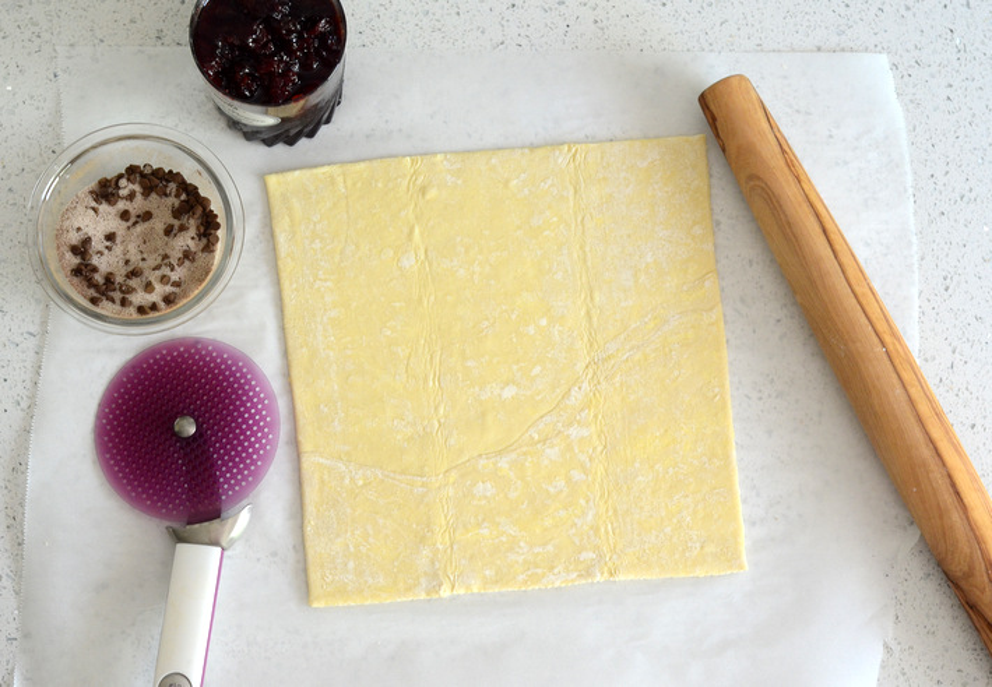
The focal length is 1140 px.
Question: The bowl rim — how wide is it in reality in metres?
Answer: 0.116 m.

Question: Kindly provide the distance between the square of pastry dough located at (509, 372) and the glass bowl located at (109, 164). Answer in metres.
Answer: 0.249 m.

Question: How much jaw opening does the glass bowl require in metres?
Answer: 0.116 m.

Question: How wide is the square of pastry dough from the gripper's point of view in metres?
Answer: 0.279 m.

